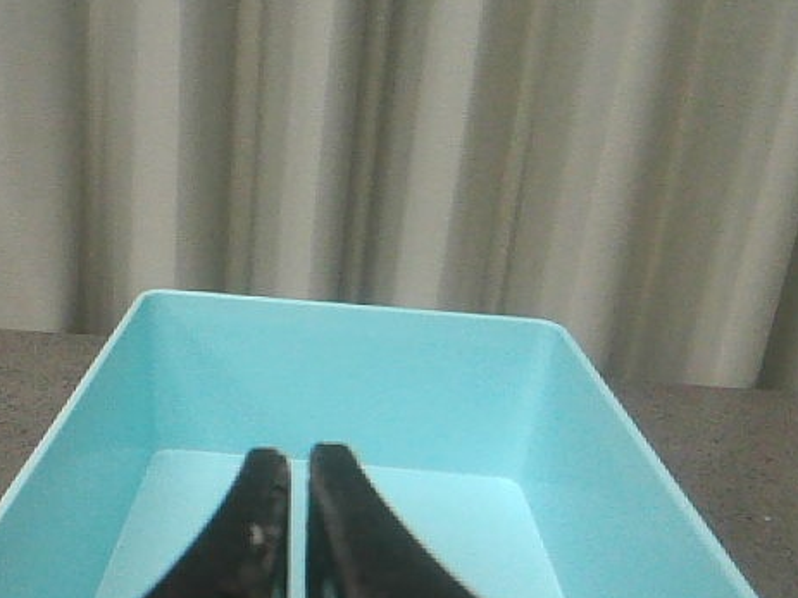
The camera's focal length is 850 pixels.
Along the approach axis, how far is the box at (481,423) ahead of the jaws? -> 13.5 in.
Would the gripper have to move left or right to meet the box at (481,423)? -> Right.
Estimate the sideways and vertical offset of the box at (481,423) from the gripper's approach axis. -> 4.4 in right, then 6.5 in down.
